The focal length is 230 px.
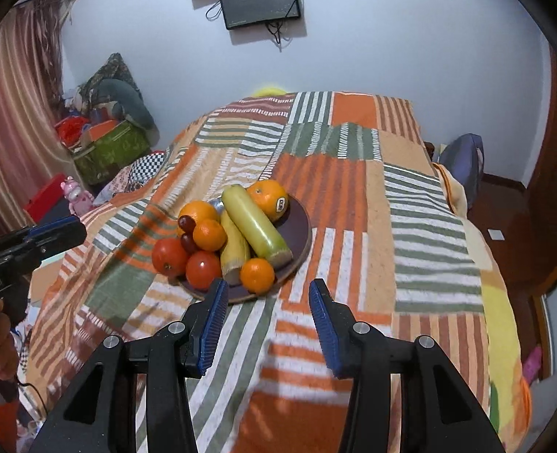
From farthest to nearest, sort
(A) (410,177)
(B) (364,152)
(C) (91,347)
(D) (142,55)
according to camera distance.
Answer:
(D) (142,55), (B) (364,152), (A) (410,177), (C) (91,347)

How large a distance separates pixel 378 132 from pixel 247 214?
1.220 feet

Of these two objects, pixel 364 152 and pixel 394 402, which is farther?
pixel 364 152

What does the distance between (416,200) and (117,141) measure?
1.61m

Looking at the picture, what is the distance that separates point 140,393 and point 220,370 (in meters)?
0.10

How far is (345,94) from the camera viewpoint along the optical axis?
54.3cm

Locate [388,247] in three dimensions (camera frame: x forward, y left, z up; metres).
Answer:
(0.250, -0.134, -0.025)

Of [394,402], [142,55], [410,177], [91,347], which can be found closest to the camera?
[394,402]

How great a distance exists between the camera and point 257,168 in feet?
1.36

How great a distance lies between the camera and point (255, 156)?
1.468ft

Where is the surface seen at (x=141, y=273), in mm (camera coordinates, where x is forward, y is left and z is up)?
(287, 203, -70)

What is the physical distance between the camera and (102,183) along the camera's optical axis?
121.9 cm

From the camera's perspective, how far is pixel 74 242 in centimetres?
11.3

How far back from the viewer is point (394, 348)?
6.6cm

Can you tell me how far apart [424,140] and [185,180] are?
4.619 feet

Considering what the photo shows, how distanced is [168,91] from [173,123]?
25.2cm

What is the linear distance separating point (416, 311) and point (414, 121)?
0.51 m

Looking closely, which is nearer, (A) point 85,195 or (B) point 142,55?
(A) point 85,195

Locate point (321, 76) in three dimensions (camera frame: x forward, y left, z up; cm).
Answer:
(102.5, -24.5, 81.8)

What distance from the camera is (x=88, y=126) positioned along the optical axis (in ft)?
3.29

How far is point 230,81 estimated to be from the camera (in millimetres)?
1114

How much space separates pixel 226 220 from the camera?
0.924 feet

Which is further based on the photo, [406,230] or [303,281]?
[406,230]
